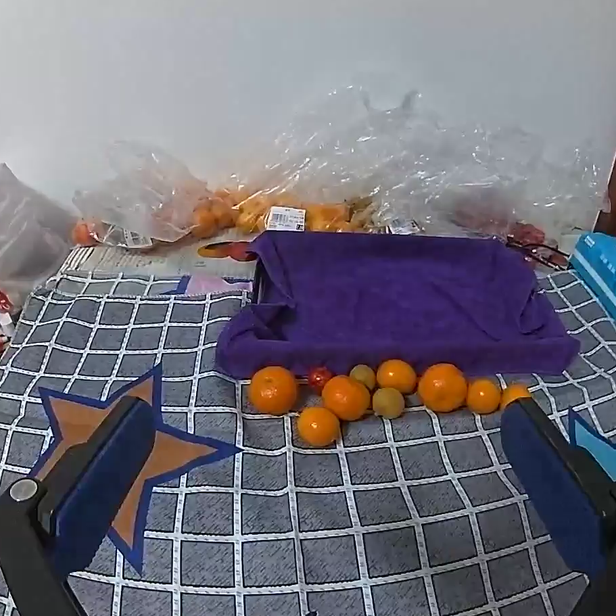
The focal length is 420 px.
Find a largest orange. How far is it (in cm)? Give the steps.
Position in the image: (443, 387)
Endpoints: (421, 398), (464, 377)
Apparent size = sqrt((464 - 421)^2 + (398 - 377)^2) = 48 px
Actual size ≈ 4.1 cm
Depth = focal length * actual size / apparent size = 420 * 4.1 / 48 = 35.9 cm
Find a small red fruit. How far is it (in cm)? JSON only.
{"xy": [319, 374], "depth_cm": 35.6}
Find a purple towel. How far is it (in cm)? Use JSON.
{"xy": [345, 301], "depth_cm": 46.4}
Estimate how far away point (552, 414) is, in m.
0.341
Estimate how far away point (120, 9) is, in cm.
45.1
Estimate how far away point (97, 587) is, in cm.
18.9
